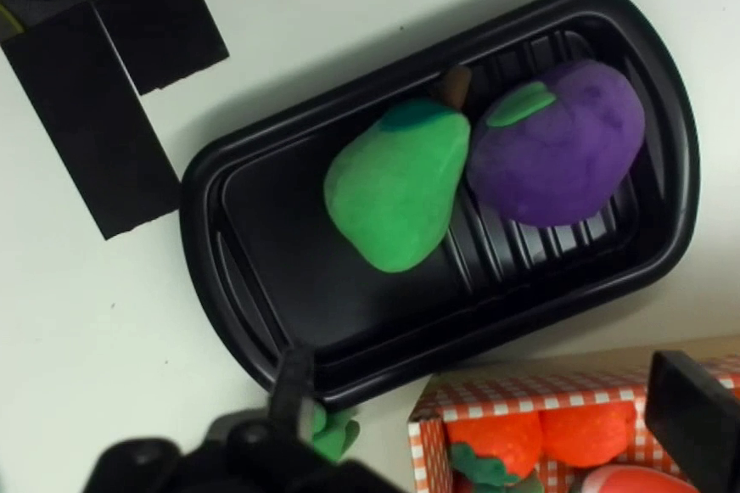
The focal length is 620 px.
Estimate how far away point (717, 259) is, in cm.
35.7
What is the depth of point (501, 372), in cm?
33.2
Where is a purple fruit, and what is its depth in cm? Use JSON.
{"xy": [556, 137], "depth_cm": 26.5}
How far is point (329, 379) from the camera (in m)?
0.341
